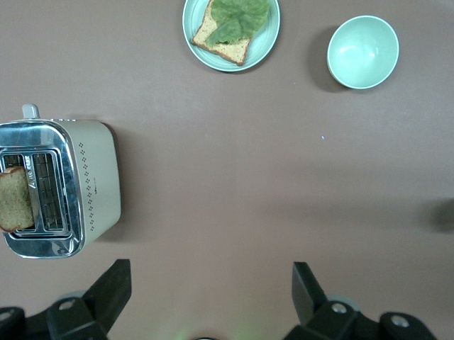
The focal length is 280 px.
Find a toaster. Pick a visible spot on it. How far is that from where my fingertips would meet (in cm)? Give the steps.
Where the fingertips would meet: pixel (212, 276), depth ~ 16.4 cm
Toaster: pixel (67, 156), depth ~ 46.0 cm
Ahead = object depth - fingertip depth = 46.0 - 16.4 = 29.6 cm
Right of the fingertips ~ -26.3 cm
Down from the fingertips ~ -9.1 cm
Straight-line distance = sqrt(ahead**2 + right**2 + down**2) = sqrt(29.6**2 + (-26.3)**2 + (-9.1)**2) = 40.6 cm
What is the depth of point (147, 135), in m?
0.625
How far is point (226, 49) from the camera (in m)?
0.561
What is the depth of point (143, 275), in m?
0.688
